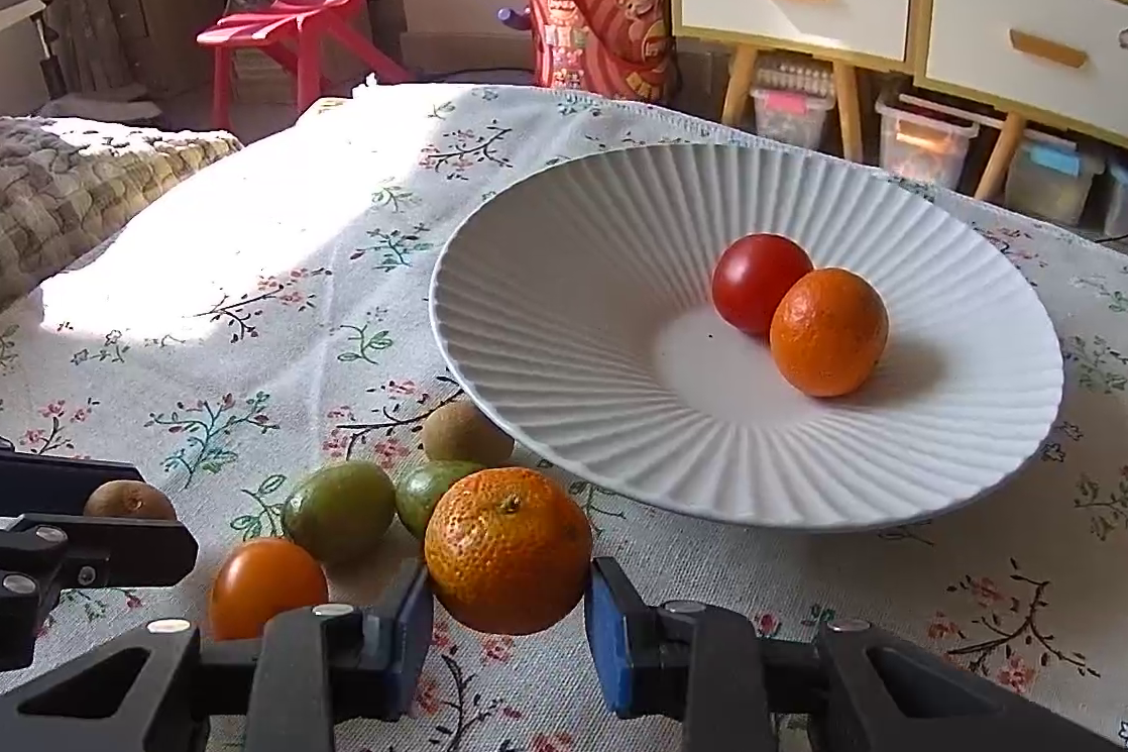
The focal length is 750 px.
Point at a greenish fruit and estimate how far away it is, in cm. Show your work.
Pixel: (341, 511)
Opposite edges: (302, 479), (382, 538)
Span in the image = sqrt((382 - 302)**2 + (538 - 479)**2) = 99 px
Actual span ~ 2.8 cm
Depth = focal length * actual span / span in the image = 750 * 2.8 / 99 = 21.2 cm
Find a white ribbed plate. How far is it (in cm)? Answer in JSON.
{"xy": [571, 311], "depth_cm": 26.1}
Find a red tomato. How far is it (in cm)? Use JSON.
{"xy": [762, 264], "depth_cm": 25.0}
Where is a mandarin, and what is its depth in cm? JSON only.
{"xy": [828, 329], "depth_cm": 21.5}
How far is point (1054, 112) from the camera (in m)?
0.814
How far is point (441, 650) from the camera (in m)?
0.188
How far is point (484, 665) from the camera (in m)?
0.184
